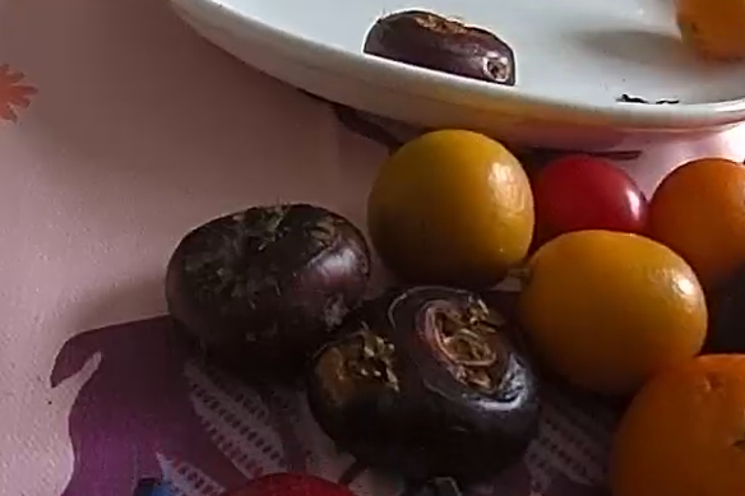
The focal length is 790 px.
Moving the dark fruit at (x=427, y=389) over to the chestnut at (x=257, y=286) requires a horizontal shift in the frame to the left.
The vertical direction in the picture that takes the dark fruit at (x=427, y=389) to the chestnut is up.
